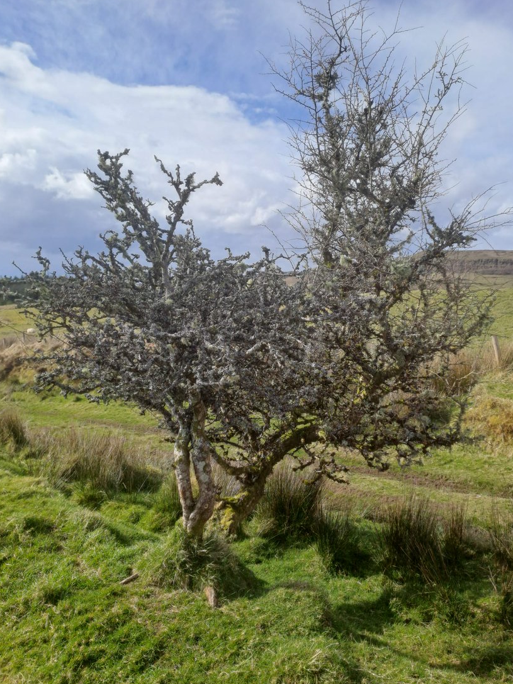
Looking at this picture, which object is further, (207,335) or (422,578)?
(422,578)

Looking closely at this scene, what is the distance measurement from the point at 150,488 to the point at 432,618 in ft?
18.4

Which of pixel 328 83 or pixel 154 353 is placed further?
pixel 328 83

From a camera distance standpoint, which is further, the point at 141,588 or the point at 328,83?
the point at 328,83

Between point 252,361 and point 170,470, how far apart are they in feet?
19.6

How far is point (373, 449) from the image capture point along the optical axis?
5.34 meters

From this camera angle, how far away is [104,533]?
5.96m

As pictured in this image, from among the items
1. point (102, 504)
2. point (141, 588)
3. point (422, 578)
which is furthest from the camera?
point (102, 504)

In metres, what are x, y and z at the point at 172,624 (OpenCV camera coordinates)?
(-0.79, 2.64, 4.30)

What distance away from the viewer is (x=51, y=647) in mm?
4147

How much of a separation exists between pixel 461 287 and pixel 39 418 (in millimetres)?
15597

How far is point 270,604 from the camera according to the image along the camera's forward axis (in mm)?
4731

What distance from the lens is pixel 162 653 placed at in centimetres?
404

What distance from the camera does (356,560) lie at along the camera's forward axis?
6757 mm

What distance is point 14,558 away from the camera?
17.8ft

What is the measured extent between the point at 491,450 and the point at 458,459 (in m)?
0.96

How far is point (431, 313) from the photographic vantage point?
17.4 feet

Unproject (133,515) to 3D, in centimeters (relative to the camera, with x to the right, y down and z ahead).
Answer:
(-209, 296, 793)

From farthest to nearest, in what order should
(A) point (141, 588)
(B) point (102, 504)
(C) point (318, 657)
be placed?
1. (B) point (102, 504)
2. (A) point (141, 588)
3. (C) point (318, 657)

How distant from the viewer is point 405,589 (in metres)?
5.93

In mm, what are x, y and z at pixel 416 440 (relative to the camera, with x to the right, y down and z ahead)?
(1895, 1173, 5460)

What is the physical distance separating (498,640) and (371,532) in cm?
261

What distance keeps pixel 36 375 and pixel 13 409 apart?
30.8 feet
